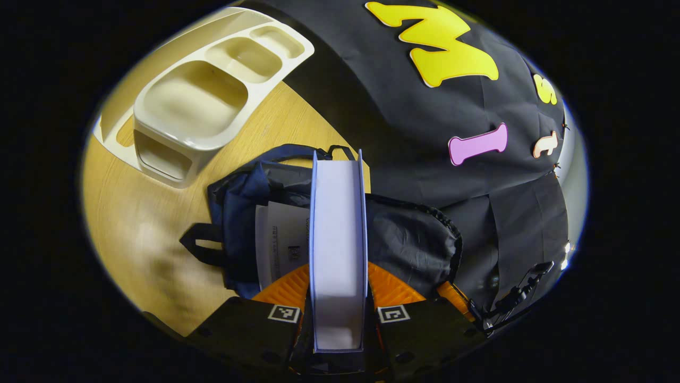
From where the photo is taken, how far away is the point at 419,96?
13.63 inches

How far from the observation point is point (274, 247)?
20.3cm

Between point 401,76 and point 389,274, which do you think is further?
point 401,76

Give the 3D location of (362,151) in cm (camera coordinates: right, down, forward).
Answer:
(8.3, -18.1, 61.1)

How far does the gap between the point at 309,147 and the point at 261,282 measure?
0.333 m

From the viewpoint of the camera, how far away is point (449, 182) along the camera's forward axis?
0.651 m

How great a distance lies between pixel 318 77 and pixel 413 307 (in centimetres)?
49.0

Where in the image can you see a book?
(338, 239)

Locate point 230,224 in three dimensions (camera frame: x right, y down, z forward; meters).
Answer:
(-0.133, 0.042, 0.171)

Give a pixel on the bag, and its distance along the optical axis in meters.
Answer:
(249,213), 0.200 meters

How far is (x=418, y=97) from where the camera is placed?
1.150 ft

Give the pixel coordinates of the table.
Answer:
[143, 234]

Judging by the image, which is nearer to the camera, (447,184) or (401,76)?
(401,76)

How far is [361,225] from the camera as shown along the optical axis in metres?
0.114

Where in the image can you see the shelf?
[207,90]

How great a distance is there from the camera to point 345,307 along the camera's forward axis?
0.093m

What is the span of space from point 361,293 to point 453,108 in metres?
0.548

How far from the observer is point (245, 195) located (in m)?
0.200

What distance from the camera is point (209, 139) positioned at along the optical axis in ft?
0.288

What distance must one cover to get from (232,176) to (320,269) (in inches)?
6.94

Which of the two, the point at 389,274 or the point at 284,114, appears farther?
the point at 284,114
